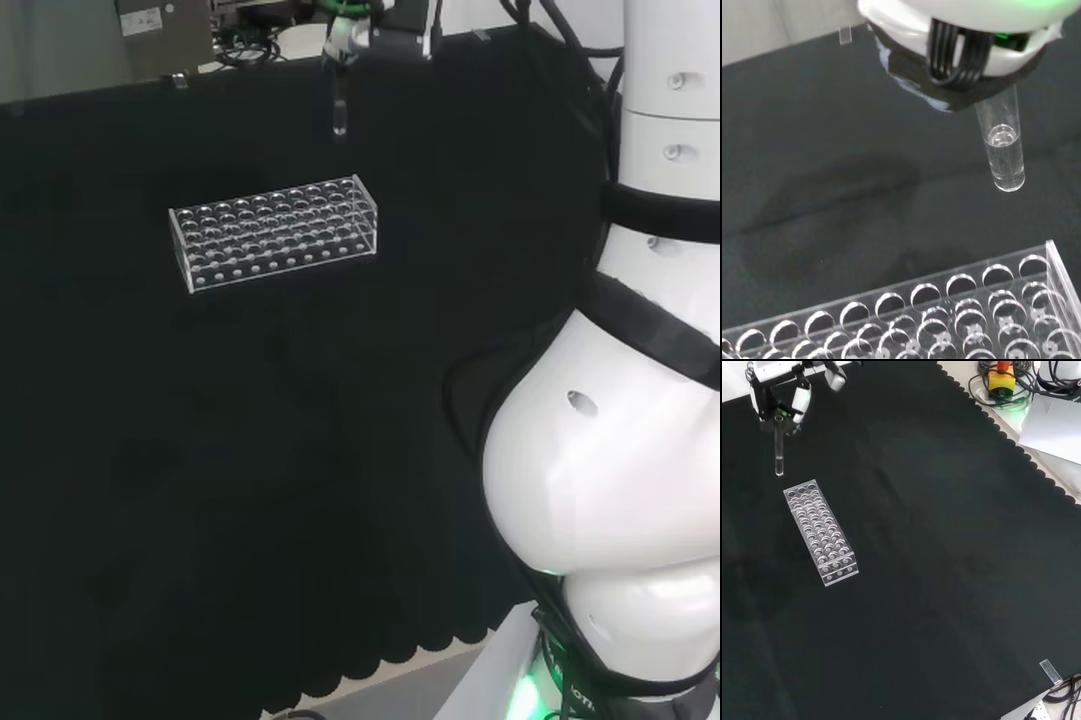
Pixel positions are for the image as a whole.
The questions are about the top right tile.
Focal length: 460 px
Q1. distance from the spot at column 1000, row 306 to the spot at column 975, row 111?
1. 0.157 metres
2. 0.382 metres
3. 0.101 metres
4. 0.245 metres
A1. 4

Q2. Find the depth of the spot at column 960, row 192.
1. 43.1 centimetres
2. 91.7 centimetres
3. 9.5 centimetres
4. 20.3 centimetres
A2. 1

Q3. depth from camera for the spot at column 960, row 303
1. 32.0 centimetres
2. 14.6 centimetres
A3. 1

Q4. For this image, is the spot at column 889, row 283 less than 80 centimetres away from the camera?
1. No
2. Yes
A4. 2

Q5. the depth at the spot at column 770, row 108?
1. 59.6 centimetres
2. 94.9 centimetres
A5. 1

